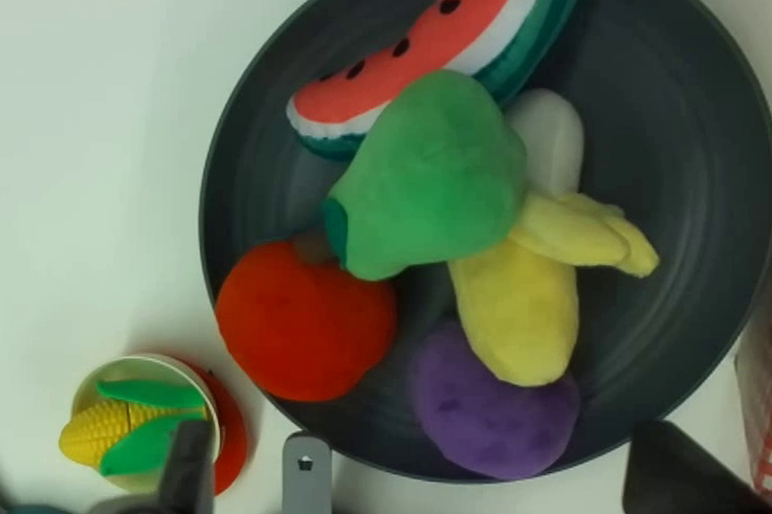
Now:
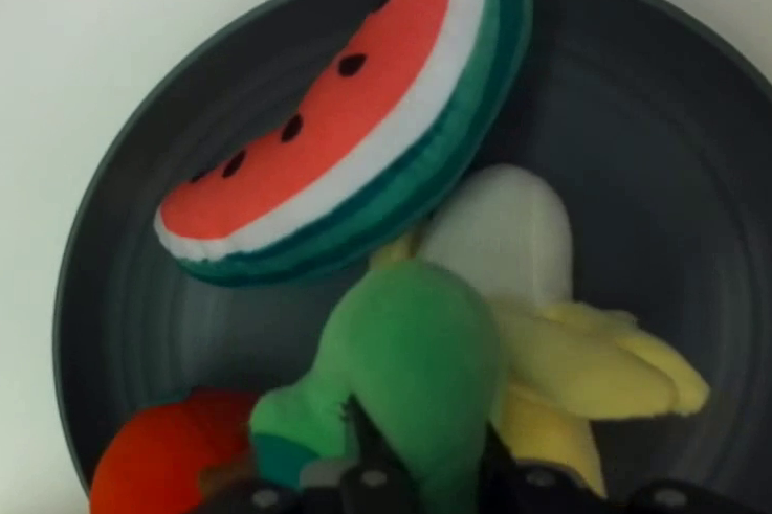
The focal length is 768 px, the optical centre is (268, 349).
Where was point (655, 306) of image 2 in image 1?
[641, 205]
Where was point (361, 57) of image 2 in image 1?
[457, 0]
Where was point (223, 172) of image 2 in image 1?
[347, 75]
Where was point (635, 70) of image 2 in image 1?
[650, 27]
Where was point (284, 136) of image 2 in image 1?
[395, 53]
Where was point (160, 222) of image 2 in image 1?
[293, 108]
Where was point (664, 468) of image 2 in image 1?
[623, 331]
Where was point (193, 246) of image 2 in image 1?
[317, 127]
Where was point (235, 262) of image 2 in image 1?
[347, 141]
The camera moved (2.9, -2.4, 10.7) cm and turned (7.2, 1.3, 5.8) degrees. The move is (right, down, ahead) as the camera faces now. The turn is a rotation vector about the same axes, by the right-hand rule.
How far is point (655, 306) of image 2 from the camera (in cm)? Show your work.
Match in image 1: (641, 205)
Lens distortion: small
Corrected for the turn = (641, 205) rotated by (-7.2, -1.3, -5.8) degrees = (602, 269)
Disparity in x = 602 - 655 = -53 px
Pixels from centre = 602 - 268 = 334 px
Depth = (focal length · move right - pixels from centre · move ahead) / disparity = (768 · 2.9 - 334 · 10.7) / (-53) = (2227.2 - 3573.8) / (-53) = -1346.6 / (-53) = 25.4 cm
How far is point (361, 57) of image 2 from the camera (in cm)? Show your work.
Match in image 1: (457, 0)
Lens distortion: small
Corrected for the turn = (457, 0) rotated by (-7.2, -1.3, -5.8) degrees = (401, 97)
Disparity in x = 401 - 361 = 40 px
Pixels from centre = 401 - 268 = 133 px
Depth = (focal length · move right - pixels from centre · move ahead) / disparity = (768 · 2.9 - 133 · 10.7) / 40 = (2227.2 - 1423.1) / 40 = 804.1 / 40 = 20.1 cm
